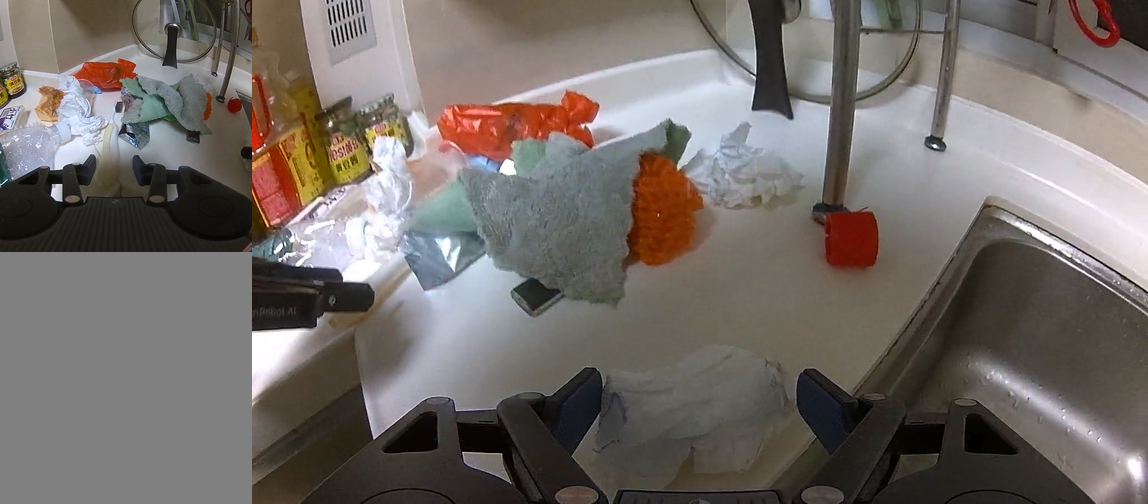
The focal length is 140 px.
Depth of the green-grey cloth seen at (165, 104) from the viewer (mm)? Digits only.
213
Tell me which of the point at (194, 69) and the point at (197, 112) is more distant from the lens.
point at (194, 69)
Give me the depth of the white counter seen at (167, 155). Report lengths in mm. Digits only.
201
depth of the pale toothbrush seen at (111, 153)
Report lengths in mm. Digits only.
201
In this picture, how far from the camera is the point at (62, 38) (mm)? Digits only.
248
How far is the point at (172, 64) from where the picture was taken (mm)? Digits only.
495
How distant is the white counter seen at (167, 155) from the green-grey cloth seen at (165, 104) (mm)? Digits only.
76
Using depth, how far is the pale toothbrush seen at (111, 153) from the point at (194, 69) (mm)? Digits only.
517
